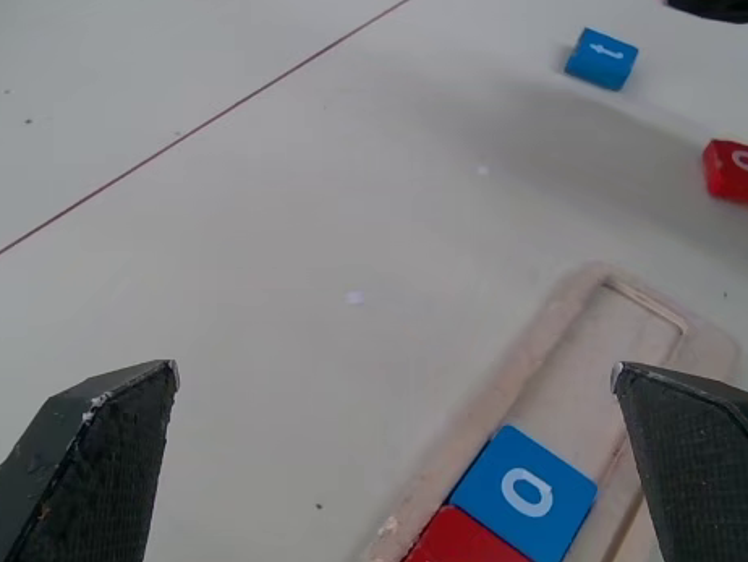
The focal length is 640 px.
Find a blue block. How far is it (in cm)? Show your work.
Position in the image: (603, 55)
Opposite edges: (574, 49), (631, 72)
Span in pixels = sqrt((631 - 574)^2 + (72 - 49)^2) = 61 px
True span: about 3.0 cm
Distance = focal length * true span / span in pixels = 640 * 3.0 / 61 = 31.5 cm
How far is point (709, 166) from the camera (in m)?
0.284
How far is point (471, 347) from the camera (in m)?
0.213
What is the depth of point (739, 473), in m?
0.072
